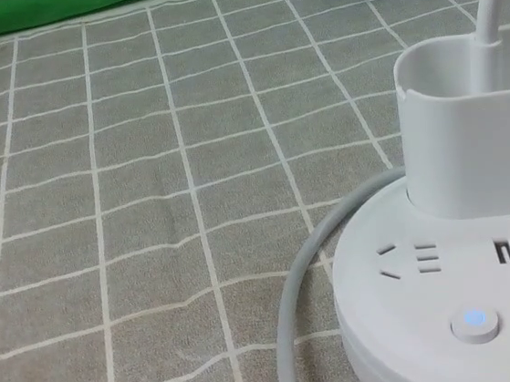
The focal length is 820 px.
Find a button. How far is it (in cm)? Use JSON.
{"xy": [476, 319], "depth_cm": 26.6}
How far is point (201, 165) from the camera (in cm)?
42.0
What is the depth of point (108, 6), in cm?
60.4
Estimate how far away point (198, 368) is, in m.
0.308
